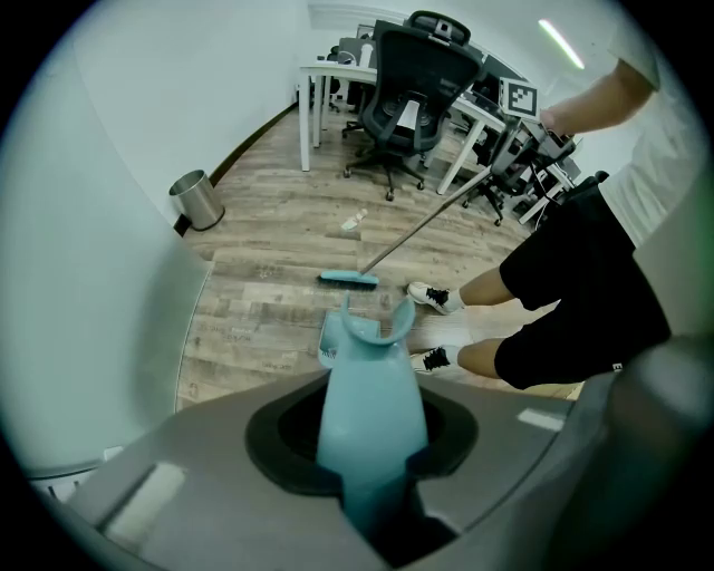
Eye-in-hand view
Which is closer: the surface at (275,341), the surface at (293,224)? surface at (275,341)
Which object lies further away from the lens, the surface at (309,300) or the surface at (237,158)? surface at (237,158)
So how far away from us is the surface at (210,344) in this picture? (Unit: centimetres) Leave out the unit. 58.4
